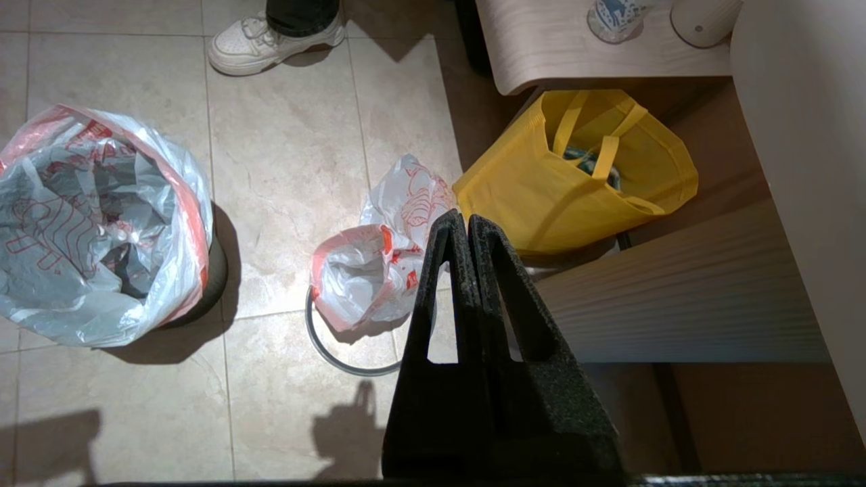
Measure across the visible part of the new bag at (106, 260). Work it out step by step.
Actual span ≈ 29.5 cm
Endpoints: (106, 112), (106, 347)
Span in the image = 347 - 112 = 235 px
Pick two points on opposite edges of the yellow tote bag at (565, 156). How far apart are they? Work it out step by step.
Actual span ≈ 25.5 cm
Endpoints: (541, 95), (598, 239)
Span in the image = √((598 - 541)² + (239 - 95)²) = 155 px
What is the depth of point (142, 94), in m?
0.846
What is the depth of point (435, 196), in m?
0.738
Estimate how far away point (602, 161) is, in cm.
65.6
